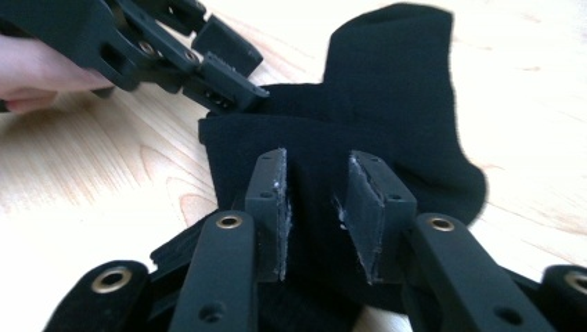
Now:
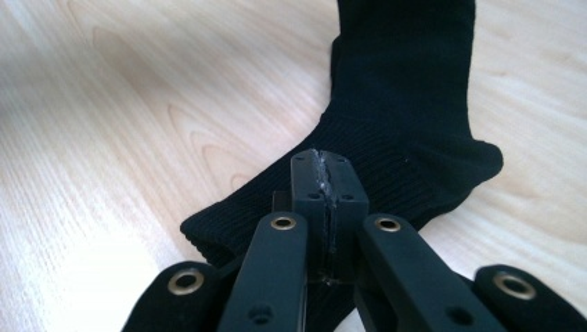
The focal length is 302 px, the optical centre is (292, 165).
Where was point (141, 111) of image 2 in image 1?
[110, 155]
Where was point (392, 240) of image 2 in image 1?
on the gripper
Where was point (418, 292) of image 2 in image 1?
on the gripper
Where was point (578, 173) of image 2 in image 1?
out of view
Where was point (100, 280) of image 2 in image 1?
out of view
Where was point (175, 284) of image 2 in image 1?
on the gripper
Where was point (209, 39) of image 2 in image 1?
hidden
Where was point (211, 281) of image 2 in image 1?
on the gripper
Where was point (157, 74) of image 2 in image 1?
[128, 106]
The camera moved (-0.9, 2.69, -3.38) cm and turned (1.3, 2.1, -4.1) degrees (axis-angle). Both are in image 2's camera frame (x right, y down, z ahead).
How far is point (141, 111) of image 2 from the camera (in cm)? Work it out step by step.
Match in image 1: (110, 155)
Lens distortion: small
Corrected for the turn = (110, 155) rotated by (-1.3, -2.1, 4.1) degrees = (96, 148)
Shift in x = 96 - 141 = -45 px
Pixels from centre = 96 - 292 = -196 px
Depth = (focal length · move right - pixels from centre · move ahead) / shift = (302 · (-0.9) - (-196) · (-3.38)) / (-45) = (-271.8 - 662.48) / (-45) = -934.28 / (-45) = 20.8 cm
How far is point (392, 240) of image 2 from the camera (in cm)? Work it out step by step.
Match in image 1: it moves with the camera, so can't triangulate
Depth by eye ≈ 6.9 cm
